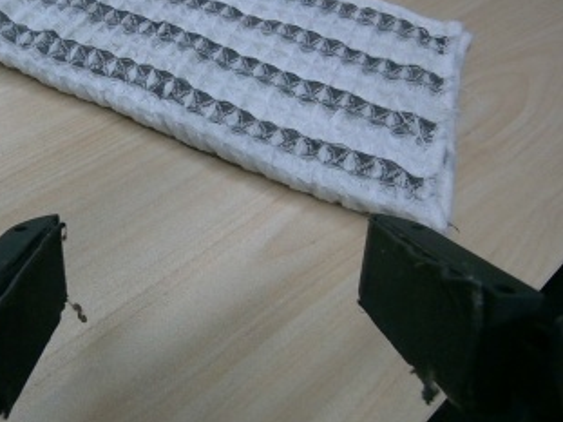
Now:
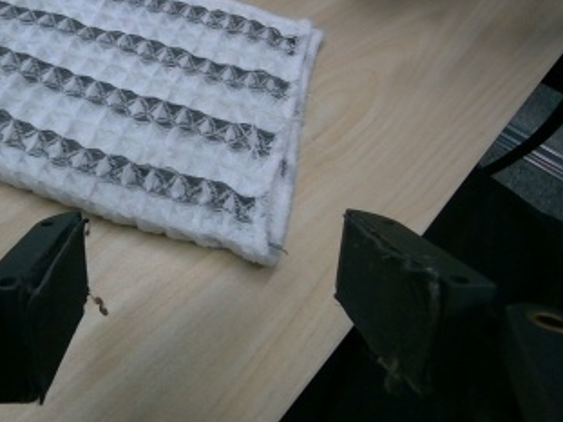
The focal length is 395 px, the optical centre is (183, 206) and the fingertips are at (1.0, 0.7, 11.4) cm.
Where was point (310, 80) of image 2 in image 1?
[461, 78]
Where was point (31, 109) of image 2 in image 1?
[206, 82]
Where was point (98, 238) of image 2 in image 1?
[273, 201]
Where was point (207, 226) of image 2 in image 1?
[383, 197]
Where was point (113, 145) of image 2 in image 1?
[283, 120]
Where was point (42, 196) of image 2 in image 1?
[223, 158]
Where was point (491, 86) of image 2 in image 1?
out of view
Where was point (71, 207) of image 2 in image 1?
[251, 171]
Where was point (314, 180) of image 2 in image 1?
[472, 169]
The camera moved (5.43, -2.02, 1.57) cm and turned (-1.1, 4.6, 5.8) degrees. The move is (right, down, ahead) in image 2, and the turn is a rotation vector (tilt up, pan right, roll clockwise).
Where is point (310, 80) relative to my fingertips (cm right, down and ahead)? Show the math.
In image 1: (461, 78)
Lens distortion: small
With the camera's turn undone = (461, 78) rotated by (1.1, -4.6, -5.8) degrees = (404, 51)
Disparity in x = 404 − 310 = 94 px
Pixels from centre = 404 − 183 = 221 px
Depth = (focal length × move right − pixels from centre × move ahead) / disparity = (395 × 5.43 − 221 × 1.57) / 94 = (2144.85 − 346.97) / 94 = 1797.88 / 94 = 19.1 cm
Right of the camera = (x − centre x) × depth / focal length = (310 − 183) × 19.1 / 395 = 6.1 cm
Down from the camera = (y − centre y) × depth / focal length = (80 − 206) × 19.1 / 395 = -6.1 cm
Offset = (right, down, depth) − fingertips = (6.1, -6.1, 19.1) − (1.0, 0.7, 11.4) = (5.1, -6.8, 7.7) cm
Between the fingers? no
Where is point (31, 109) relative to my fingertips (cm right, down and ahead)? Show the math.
In image 1: (206, 82)
Lens distortion: small
With the camera's turn undone = (206, 82) rotated by (1.1, -4.6, -5.8) degrees = (161, 74)
Disparity in x = 161 − 31 = 130 px
Pixels from centre = 161 − 183 = -22 px
Depth = (focal length × move right − pixels from centre × move ahead) / disparity = (395 × 5.43 − (-22) × 1.57) / 130 = (2144.85 − (-34.54)) / 130 = 2179.39 / 130 = 16.8 cm
Right of the camera = (x − centre x) × depth / focal length = (31 − 183) × 16.8 / 395 = -6.5 cm
Down from the camera = (y − centre y) × depth / focal length = (109 − 206) × 16.8 / 395 = -4.1 cm
Offset = (right, down, depth) − fingertips = (-6.5, -4.1, 16.8) − (1.0, 0.7, 11.4) = (-7.5, -4.8, 5.4) cm
Between the fingers? no
